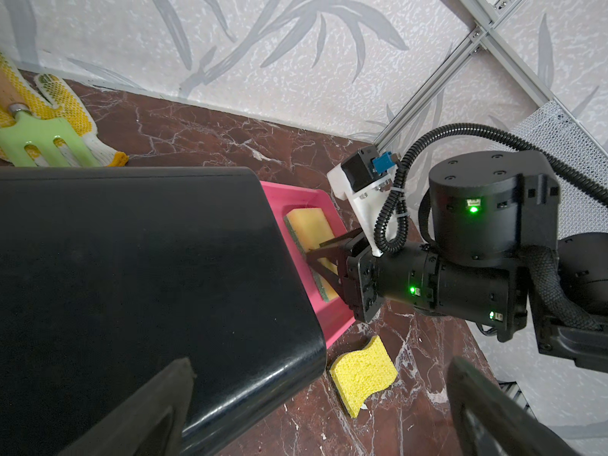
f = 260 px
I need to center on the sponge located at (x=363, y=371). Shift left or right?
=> Right.
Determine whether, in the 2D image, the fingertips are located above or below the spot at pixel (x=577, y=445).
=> Above.
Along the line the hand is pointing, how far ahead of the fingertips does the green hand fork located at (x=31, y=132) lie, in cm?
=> 26.0 cm.
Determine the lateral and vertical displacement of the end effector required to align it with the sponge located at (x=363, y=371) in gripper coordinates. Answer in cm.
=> 7.0 cm to the right; 27.2 cm down.
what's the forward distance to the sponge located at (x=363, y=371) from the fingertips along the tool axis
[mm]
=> 192 mm.
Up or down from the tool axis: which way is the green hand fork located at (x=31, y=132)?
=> Up.
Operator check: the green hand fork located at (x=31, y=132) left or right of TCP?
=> Left.
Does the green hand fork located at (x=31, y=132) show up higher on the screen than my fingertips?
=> Yes.
